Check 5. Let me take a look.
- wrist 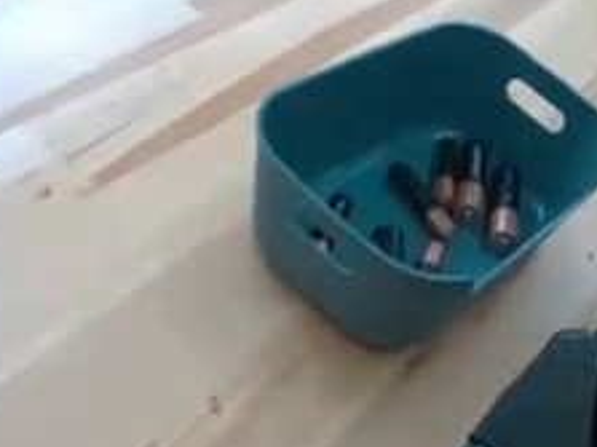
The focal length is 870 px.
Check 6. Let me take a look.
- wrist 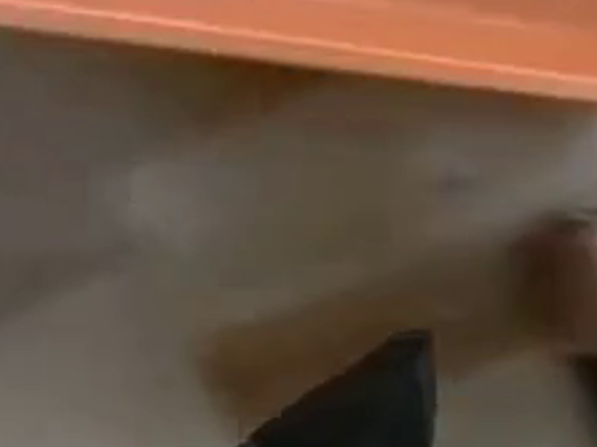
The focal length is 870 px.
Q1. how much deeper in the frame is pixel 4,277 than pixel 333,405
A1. approx. 4.2 cm

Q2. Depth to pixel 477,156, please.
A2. approx. 12.3 cm

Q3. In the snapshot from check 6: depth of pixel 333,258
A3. approx. 12.4 cm

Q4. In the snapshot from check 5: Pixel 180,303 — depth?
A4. approx. 33.8 cm

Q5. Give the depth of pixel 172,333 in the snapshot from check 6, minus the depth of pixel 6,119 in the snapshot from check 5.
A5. -25.6 cm

